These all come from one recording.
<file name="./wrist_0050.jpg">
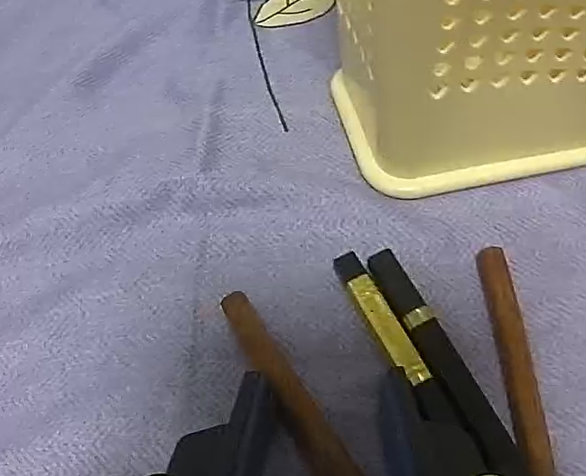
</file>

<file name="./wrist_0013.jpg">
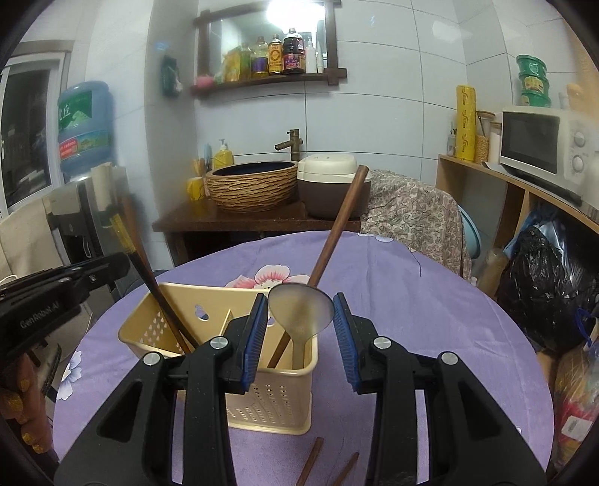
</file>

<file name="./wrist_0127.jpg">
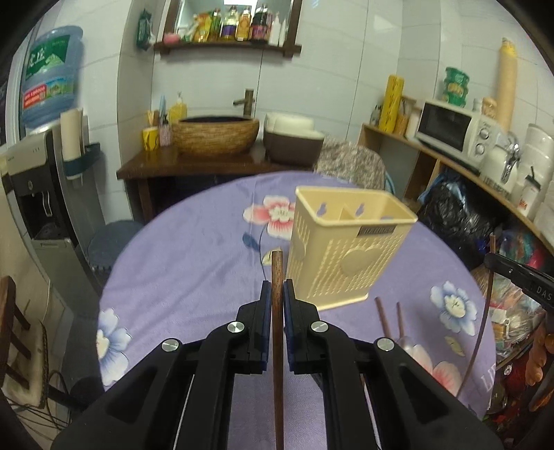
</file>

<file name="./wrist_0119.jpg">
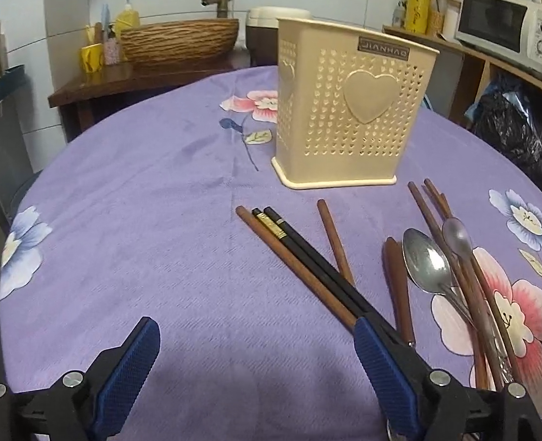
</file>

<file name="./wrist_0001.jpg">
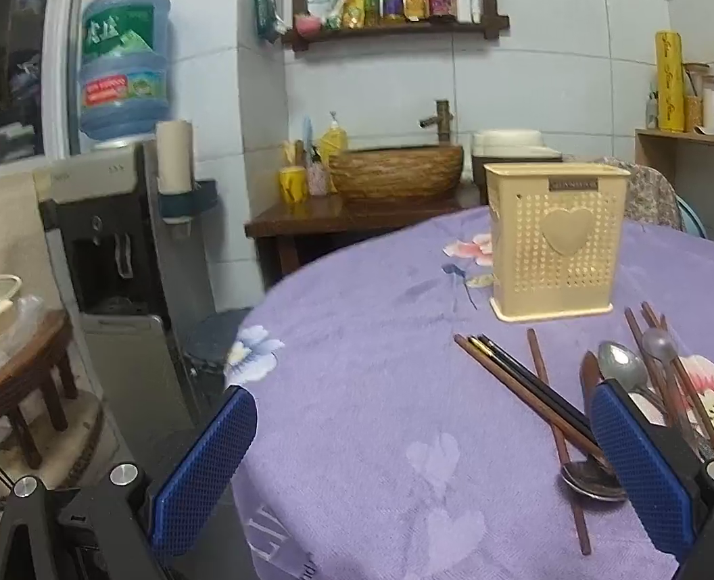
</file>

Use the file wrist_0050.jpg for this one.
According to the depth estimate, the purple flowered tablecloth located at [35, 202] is 17.0 centimeters from the camera.
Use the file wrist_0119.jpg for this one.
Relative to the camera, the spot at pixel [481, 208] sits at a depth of 29.6 centimeters.
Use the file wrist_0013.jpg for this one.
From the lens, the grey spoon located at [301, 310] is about 12.2 centimeters away.
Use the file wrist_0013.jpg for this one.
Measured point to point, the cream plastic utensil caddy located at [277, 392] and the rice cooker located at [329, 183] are 57.9 centimeters apart.
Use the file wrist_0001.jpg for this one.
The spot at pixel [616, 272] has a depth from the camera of 47.8 centimeters.
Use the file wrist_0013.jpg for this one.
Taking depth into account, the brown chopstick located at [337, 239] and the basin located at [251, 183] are 62.6 centimeters apart.
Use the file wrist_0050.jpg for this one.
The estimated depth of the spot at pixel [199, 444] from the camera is 9.1 centimeters.
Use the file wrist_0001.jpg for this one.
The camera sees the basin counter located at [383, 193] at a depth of 102.7 centimeters.
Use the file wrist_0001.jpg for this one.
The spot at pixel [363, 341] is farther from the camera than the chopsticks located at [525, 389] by 11.6 centimeters.
